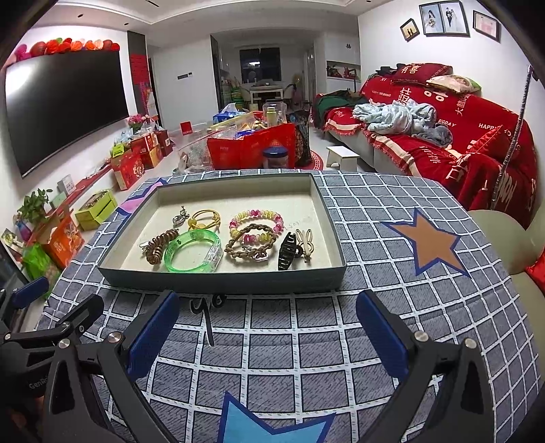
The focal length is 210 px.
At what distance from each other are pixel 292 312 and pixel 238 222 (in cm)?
15.4

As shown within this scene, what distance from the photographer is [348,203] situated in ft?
1.068

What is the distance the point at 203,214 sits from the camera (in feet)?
1.055

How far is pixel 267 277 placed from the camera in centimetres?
18.8

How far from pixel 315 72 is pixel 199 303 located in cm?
548.2

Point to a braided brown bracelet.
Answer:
(250,245)

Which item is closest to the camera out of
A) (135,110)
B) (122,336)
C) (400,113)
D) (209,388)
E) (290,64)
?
(122,336)

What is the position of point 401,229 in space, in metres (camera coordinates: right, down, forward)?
(0.202, -0.006, 0.269)

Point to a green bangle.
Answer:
(192, 250)

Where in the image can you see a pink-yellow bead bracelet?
(255, 220)

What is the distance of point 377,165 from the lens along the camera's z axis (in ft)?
4.362

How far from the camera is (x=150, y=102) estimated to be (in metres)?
2.731

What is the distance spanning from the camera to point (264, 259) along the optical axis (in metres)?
0.234

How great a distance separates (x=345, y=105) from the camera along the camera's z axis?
217.4 centimetres

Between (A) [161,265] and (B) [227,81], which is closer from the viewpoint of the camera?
(A) [161,265]

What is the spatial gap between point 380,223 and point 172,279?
288 millimetres

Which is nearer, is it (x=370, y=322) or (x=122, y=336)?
(x=122, y=336)

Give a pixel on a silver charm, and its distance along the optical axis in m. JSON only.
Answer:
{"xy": [181, 216], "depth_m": 0.309}

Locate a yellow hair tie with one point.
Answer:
[203, 218]

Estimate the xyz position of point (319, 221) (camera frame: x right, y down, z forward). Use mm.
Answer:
(74, -16, 290)

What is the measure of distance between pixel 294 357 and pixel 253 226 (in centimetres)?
16.2

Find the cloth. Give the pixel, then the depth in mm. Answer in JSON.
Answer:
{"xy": [392, 273], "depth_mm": 211}

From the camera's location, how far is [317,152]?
2140mm
